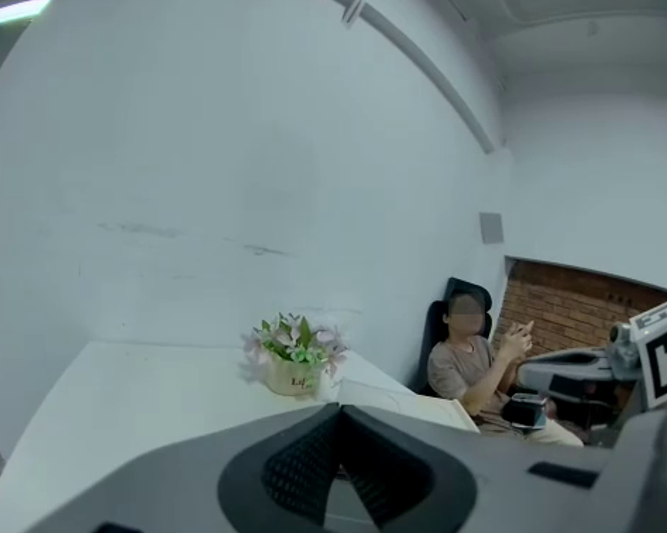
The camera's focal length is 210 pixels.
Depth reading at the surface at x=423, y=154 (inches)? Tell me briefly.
Somewhere near 35.5 in.

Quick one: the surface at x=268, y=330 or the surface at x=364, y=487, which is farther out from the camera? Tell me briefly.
It's the surface at x=268, y=330.

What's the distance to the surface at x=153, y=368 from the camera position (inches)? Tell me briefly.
The camera is 13.7 in from the surface at x=153, y=368.

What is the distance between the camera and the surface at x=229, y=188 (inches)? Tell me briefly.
It's 20.5 in away.

